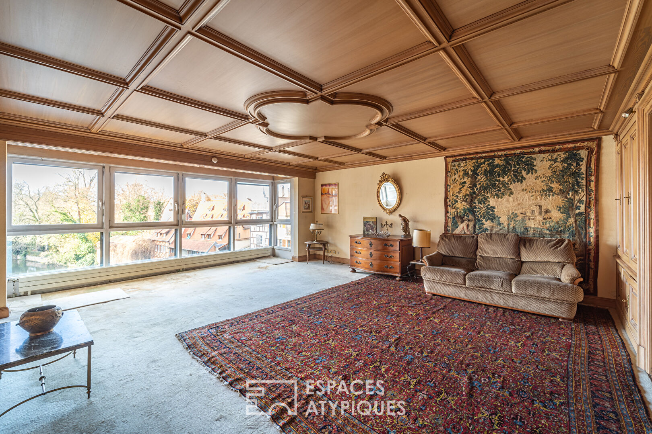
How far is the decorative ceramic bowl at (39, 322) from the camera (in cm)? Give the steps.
Edges: (17, 324), (63, 313)
Physical size ≈ 33.9 cm
Size in the image = √((63 − 17)² + (324 − 313)²) = 47 px
Focal length ≈ 280 px
Distance = focal length × physical size / size in the image = 280 × 33.9 / 47 = 202.0 cm
